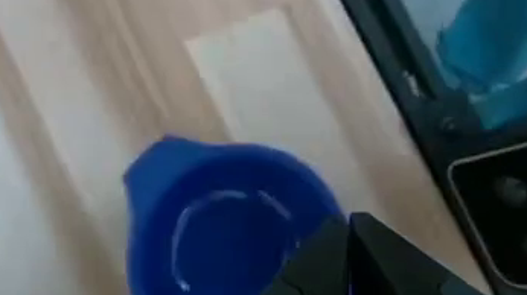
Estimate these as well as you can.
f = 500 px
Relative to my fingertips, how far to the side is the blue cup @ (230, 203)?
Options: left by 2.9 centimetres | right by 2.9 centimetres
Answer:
left by 2.9 centimetres
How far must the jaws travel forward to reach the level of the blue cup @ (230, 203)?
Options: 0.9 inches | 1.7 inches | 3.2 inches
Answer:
0.9 inches
